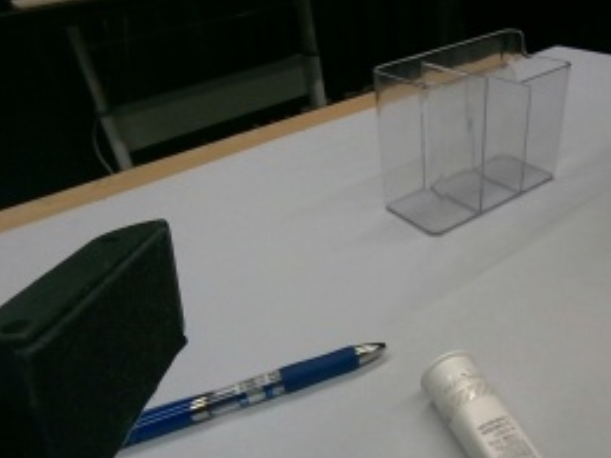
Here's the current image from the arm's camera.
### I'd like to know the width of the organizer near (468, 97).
Around 12.2 cm, I'd say.

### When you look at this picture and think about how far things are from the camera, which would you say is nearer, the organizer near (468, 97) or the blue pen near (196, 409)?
The blue pen is the nearer one.

